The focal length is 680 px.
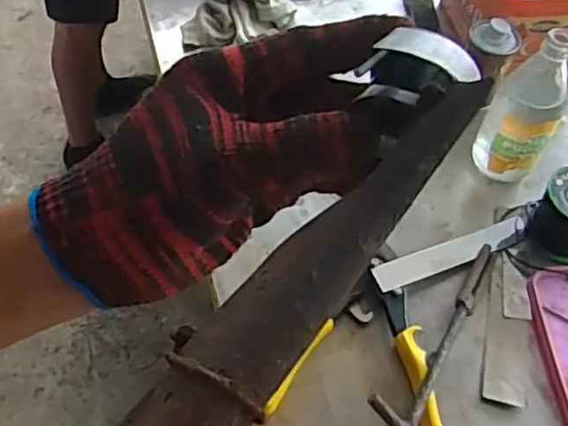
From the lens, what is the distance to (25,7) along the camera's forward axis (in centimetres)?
198.1

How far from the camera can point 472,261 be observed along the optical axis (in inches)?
25.48

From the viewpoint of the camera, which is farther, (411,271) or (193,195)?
(411,271)

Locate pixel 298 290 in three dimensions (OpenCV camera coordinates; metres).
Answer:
(0.003, 0.019, 0.164)

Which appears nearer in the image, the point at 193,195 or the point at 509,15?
the point at 193,195

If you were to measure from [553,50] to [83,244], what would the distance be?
0.50 metres

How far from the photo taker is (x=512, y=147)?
2.204 feet

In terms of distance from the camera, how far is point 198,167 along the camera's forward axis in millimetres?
257

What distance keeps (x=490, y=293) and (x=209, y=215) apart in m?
0.44

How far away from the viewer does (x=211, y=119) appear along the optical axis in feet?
0.89

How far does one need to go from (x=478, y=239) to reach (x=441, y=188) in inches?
3.04

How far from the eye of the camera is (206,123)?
0.27m

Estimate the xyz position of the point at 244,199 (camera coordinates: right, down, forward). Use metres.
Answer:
(-0.015, -0.005, 0.258)

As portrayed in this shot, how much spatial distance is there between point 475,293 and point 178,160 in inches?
16.90

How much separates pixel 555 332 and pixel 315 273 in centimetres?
51.7

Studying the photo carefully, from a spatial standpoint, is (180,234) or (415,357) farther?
(415,357)

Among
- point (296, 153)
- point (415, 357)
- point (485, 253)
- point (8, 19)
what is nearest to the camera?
point (296, 153)

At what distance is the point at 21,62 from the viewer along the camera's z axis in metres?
1.84

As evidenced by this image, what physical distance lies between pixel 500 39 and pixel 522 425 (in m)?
0.39

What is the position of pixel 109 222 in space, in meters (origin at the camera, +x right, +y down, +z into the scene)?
(-0.067, 0.004, 0.261)

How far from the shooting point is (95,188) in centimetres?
26.4

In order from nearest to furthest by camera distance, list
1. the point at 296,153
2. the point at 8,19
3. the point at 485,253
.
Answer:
the point at 296,153
the point at 485,253
the point at 8,19

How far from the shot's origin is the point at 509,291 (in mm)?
635
